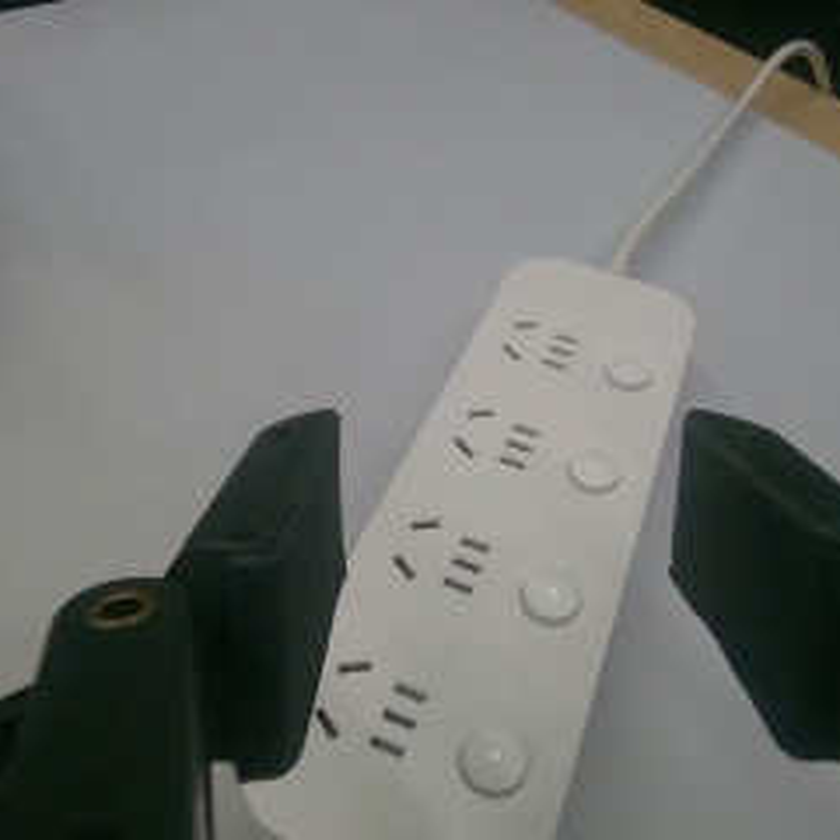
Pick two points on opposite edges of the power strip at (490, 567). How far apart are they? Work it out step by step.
Actual size ≈ 6.5 cm
Edge pixels: (367, 532), (616, 604)
Size in the image = √((616 − 367)² + (604 − 532)²) = 259 px
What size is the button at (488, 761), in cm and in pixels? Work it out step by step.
Actual size ≈ 1.4 cm
Edge pixels: (460, 761), (526, 761)
Size in the image = 526 − 460 = 66 px
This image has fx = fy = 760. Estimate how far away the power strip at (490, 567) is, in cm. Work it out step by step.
Depth = focal length × actual size ÷ size in the image = 760 × 6.5 ÷ 259 = 19.1 cm
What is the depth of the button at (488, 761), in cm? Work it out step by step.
Depth = focal length × actual size ÷ size in the image = 760 × 1.4 ÷ 66 = 16.1 cm
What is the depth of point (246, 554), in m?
0.070
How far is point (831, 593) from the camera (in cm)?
7.1
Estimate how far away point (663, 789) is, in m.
0.190
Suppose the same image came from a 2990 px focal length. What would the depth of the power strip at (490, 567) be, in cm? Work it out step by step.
Depth = focal length × actual size ÷ size in the image = 2990 × 6.5 ÷ 259 = 75.0 cm
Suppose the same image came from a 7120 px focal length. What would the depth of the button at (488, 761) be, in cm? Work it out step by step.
Depth = focal length × actual size ÷ size in the image = 7120 × 1.4 ÷ 66 = 151.0 cm
